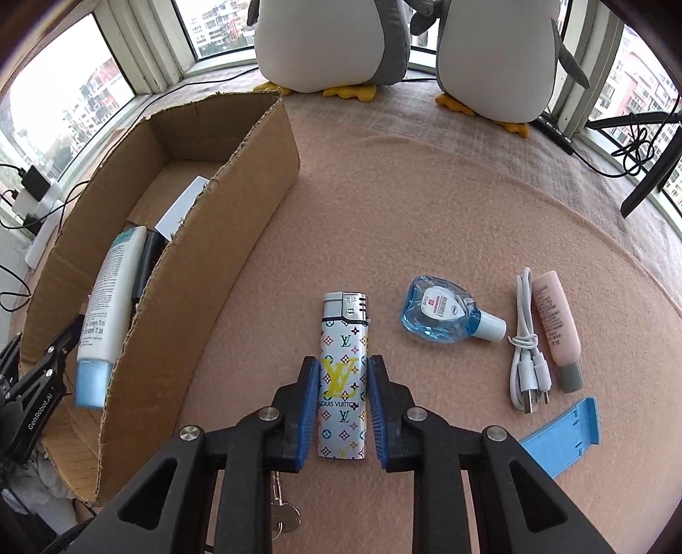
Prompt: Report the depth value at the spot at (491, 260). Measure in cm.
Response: 14.1 centimeters

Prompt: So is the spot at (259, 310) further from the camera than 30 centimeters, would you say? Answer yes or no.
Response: No

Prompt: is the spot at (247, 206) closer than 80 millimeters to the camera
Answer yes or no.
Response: No

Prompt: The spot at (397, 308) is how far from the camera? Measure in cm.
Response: 13.7 centimeters

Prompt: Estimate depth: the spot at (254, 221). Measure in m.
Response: 0.139 meters

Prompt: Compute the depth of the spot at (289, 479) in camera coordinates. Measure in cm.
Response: 11.0 centimeters

